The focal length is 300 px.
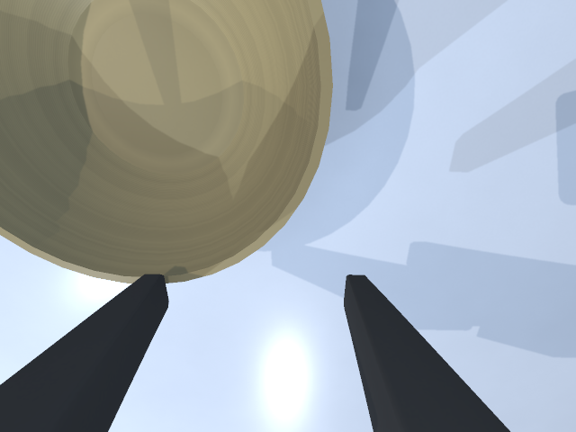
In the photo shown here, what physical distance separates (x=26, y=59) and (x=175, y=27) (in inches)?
2.00

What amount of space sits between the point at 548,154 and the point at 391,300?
0.092m

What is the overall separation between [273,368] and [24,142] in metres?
0.162

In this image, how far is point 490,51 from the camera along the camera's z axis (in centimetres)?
10.7

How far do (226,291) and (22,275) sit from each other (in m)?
0.105

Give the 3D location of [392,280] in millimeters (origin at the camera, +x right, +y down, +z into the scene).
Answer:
(52, 32, 150)

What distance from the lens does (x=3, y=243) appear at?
146 millimetres

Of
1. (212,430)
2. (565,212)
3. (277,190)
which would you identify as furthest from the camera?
(212,430)

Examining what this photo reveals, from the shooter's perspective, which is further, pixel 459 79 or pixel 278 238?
pixel 278 238

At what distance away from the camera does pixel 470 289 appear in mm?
152

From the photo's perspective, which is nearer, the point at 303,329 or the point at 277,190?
the point at 277,190

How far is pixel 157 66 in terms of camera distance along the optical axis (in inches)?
4.24

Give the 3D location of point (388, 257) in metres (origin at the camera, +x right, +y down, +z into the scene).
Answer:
(0.048, 0.020, 0.145)

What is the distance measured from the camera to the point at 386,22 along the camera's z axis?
0.104 m

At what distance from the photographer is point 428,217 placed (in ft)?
0.443

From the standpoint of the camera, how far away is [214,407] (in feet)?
0.646

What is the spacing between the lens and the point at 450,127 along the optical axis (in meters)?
0.118

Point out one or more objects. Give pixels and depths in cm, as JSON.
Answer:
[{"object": "bowl", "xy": [158, 130], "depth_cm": 11.7}]
